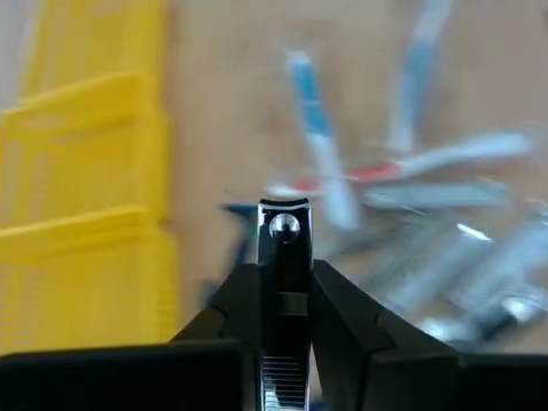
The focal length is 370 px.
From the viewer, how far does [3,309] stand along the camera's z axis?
262 mm

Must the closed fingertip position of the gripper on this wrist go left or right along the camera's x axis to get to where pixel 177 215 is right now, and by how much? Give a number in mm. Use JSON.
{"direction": "left", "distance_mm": 80}

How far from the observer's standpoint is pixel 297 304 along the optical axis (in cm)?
9.5

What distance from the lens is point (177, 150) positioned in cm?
30.7

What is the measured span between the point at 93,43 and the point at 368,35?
11.01 inches

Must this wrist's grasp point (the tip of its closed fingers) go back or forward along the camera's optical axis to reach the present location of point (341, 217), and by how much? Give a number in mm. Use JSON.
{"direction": "forward", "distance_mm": 140}

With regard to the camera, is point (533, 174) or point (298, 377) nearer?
point (298, 377)

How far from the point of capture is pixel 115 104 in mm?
298

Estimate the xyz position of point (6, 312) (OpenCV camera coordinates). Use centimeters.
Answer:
(-20.1, 8.0, 26.3)

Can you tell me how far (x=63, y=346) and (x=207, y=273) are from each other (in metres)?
0.128

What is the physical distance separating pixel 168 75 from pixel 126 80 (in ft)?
0.225

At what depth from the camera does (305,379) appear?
97mm

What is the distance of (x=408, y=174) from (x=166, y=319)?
0.182 metres

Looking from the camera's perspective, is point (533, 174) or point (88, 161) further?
point (88, 161)

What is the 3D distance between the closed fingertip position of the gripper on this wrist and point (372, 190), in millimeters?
158

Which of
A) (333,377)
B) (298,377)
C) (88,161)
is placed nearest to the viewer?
(333,377)

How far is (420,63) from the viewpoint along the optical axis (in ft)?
0.892

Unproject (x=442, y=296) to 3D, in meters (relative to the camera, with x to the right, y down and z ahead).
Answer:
(0.099, 0.054, 0.223)

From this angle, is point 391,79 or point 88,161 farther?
point 88,161

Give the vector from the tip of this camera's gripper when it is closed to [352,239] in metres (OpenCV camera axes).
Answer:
(0.047, 0.002, 0.136)

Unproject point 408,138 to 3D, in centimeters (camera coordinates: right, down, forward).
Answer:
(9.1, -4.5, 25.7)

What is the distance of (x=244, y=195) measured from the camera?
277 mm

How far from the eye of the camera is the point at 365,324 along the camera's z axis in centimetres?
6.8

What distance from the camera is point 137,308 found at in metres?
0.269

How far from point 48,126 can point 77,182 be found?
2.23 inches

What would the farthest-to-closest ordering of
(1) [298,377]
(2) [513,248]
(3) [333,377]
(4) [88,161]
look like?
(4) [88,161], (2) [513,248], (1) [298,377], (3) [333,377]
